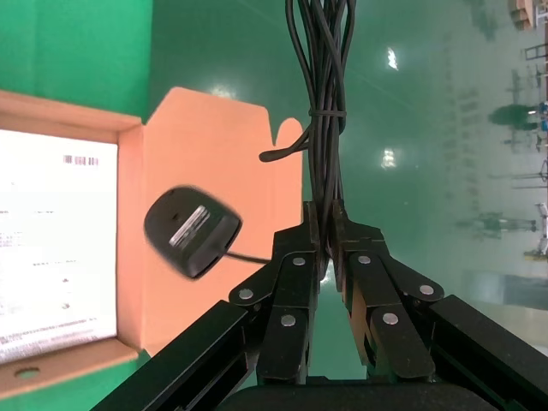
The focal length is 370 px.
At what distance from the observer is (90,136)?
1.307ft

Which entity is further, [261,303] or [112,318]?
[112,318]

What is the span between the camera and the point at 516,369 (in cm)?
7.1

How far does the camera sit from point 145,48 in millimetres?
452

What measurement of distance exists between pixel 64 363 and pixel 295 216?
322 mm

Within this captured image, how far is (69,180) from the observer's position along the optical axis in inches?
15.20

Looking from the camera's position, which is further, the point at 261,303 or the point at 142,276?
the point at 142,276

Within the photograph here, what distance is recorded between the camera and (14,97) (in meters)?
0.314

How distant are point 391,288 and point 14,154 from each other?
37.5 cm

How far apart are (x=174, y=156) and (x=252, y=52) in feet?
0.838

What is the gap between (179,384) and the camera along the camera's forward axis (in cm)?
7.7

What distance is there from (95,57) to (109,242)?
19.7 cm

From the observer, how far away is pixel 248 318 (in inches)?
3.83

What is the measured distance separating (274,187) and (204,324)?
427 millimetres

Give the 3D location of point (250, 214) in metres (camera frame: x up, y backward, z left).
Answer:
(-0.012, -0.483, 0.029)

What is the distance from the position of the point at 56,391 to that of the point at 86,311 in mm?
80

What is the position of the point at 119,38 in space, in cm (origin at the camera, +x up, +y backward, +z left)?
(18.5, -42.9, 17.1)

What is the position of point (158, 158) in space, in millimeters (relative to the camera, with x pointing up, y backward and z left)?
(48, -397, 118)

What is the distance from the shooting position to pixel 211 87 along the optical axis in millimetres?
518

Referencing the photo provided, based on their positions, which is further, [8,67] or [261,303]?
[8,67]

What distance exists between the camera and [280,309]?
0.310 ft
